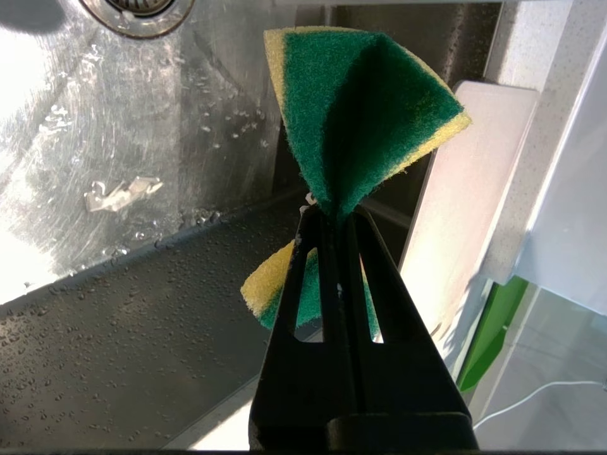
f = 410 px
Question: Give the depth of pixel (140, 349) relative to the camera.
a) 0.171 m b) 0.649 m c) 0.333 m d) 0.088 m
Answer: c) 0.333 m

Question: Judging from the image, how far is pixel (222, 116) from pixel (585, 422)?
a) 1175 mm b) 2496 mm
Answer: a) 1175 mm

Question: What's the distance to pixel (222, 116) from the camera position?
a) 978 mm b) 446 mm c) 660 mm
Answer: b) 446 mm

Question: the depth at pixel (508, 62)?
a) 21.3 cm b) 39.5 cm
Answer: b) 39.5 cm

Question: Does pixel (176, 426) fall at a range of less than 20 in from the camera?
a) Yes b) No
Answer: a) Yes

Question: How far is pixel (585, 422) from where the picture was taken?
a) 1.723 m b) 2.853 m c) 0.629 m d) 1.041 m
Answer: d) 1.041 m

